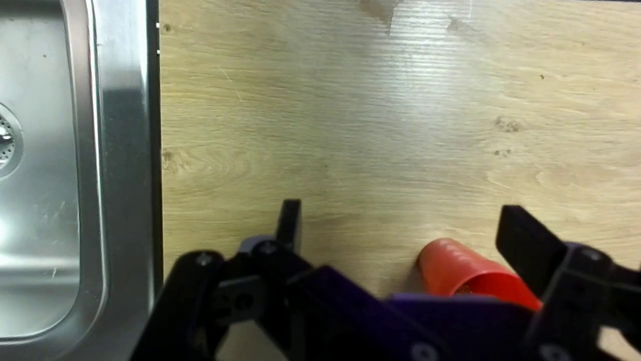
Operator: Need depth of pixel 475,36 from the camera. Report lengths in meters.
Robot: 0.347
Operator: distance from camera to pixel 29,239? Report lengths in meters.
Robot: 0.523
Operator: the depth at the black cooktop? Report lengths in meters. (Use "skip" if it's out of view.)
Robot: skip
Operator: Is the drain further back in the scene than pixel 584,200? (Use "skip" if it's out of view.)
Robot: yep
